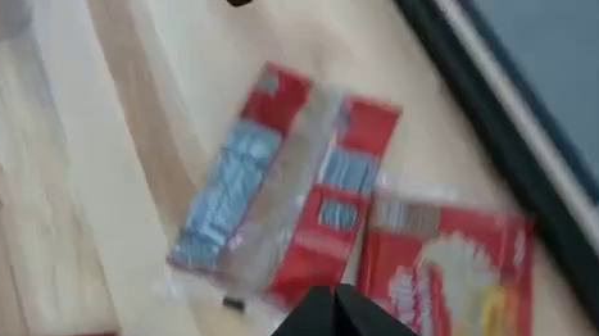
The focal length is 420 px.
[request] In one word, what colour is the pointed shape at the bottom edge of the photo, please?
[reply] Black
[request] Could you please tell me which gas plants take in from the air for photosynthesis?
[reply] Plants take in carbon dioxide for photosynthesis.
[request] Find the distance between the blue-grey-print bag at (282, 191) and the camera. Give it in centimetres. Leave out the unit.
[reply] 28.5
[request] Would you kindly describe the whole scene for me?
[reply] Plastic packets with red printing lie on a pale surface that looks like wood, and one of them also has blue-grey printing and a clear middle. A dark pointed shape pokes in from the bottom edge, and a grey-blue area with a dark border fills the upper right. The picture is rather blurry.
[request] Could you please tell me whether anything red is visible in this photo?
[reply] Yes, there is something red in the photo.
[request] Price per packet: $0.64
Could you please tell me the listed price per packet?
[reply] The listed price is $0.64 per packet.
